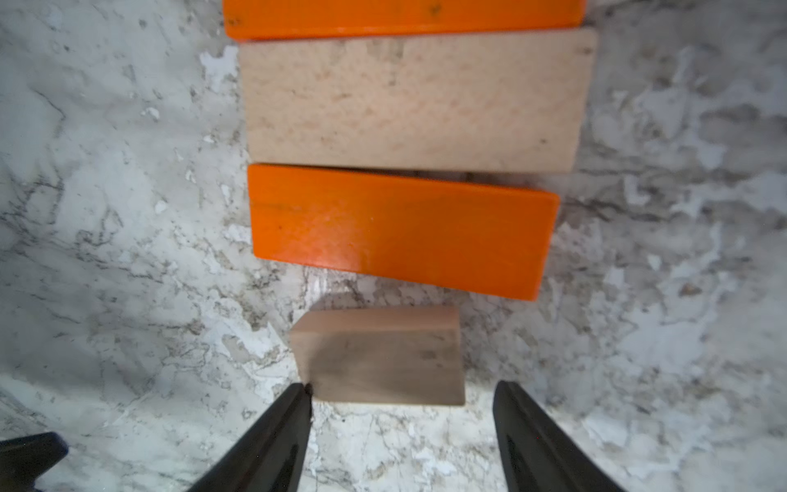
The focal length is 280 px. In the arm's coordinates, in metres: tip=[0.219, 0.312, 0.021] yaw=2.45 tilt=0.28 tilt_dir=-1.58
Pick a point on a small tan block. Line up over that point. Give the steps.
Small tan block: at (379, 353)
Spot straight below the gripper: (397, 402)
Gap right in the image ≈ -0.006 m
Gap up in the image ≈ 0.018 m
Image right, in the arm's axes = (cos(yaw), sin(yaw)) = (cos(2.45), sin(2.45)) = (-0.770, 0.638)
Image up, in the arm's axes = (-sin(yaw), cos(yaw)) = (-0.638, -0.770)
Move = gap right * image right + gap up * image up = -0.006 * (-0.770, 0.638) + 0.018 * (-0.638, -0.770) = (-0.007, -0.018) m
Target = tip + move = (0.219, 0.312) + (-0.007, -0.018) = (0.212, 0.294) m
Length of the move = sqrt((-0.007)^2 + (-0.018)^2) = 0.019 m
Lined up before the move (within 0.02 m)? 0.019 < 0.02, so yes
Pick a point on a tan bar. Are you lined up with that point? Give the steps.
Tan bar: at (413, 101)
Spot straight below the gripper: (397, 402)
Gap right in the image ≈ 0.004 m
Gap up in the image ≈ 0.088 m
Image right, in the arm's axes = (cos(yaw), sin(yaw)) = (cos(2.45), sin(2.45)) = (-0.770, 0.638)
Image up, in the arm's axes = (-sin(yaw), cos(yaw)) = (-0.638, -0.770)
Move = gap right * image right + gap up * image up = 0.004 * (-0.770, 0.638) + 0.088 * (-0.638, -0.770) = (-0.059, -0.065) m
Target = tip + move = (0.219, 0.312) + (-0.059, -0.065) = (0.160, 0.247) m
Length of the move = sqrt((-0.059)^2 + (-0.065)^2) = 0.088 m
Lined up (within 0.02 m)? 0.088 >= 0.02, so no
